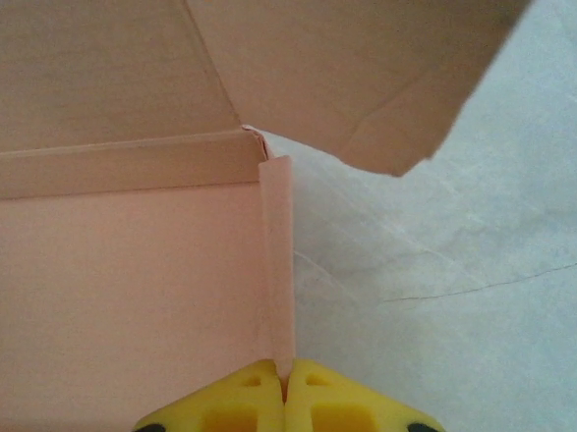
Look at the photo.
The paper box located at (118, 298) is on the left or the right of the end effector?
left
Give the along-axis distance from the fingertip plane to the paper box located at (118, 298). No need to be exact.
~4 centimetres
